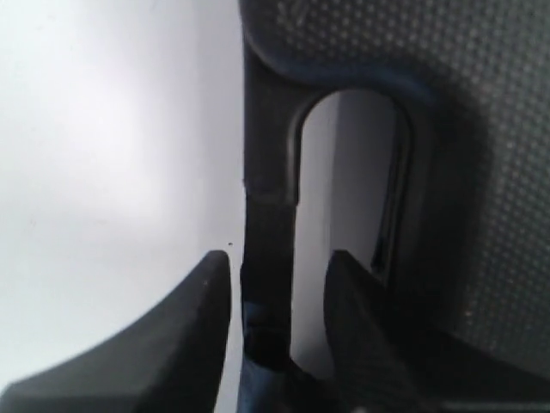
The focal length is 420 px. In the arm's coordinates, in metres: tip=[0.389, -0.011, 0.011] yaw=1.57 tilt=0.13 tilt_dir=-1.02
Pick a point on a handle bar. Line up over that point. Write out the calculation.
Handle bar: pixel (267, 172)
Where the gripper would land: (288, 235)
Gap right in the picture ≈ -0.002 m
Gap up in the picture ≈ 0.040 m
Picture right, in the arm's axes = (cos(yaw), sin(yaw)) = (cos(1.57), sin(1.57)) = (0.001, 1.000)
Picture up, in the arm's axes = (-sin(yaw), cos(yaw)) = (-1.000, 0.001)
Move = gap right · picture right + gap up · picture up = -0.002 · (0.001, 1.000) + 0.040 · (-1.000, 0.001) = (-0.040, -0.002) m
Goal = tip + move = (0.389, -0.011) + (-0.040, -0.002) = (0.349, -0.013) m
Distance to move = √((-0.040)² + (-0.002)²) = 0.040 m
Lined up before moving (within 0.02 m)? 0.040 ≥ 0.02, so no
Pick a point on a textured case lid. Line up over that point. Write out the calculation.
Textured case lid: pixel (482, 128)
Where the gripper would land: (288, 235)
Gap right in the picture ≈ 0.038 m
Gap up in the picture ≈ 0.056 m
Picture right, in the arm's axes = (cos(yaw), sin(yaw)) = (cos(1.57), sin(1.57)) = (0.001, 1.000)
Picture up, in the arm's axes = (-sin(yaw), cos(yaw)) = (-1.000, 0.001)
Move = gap right · picture right + gap up · picture up = 0.038 · (0.001, 1.000) + 0.056 · (-1.000, 0.001) = (-0.056, 0.038) m
Goal = tip + move = (0.389, -0.011) + (-0.056, 0.038) = (0.333, 0.027) m
Distance to move = √((-0.056)² + 0.038²) = 0.068 m
Lined up before moving (within 0.02 m)? 0.068 ≥ 0.02, so no
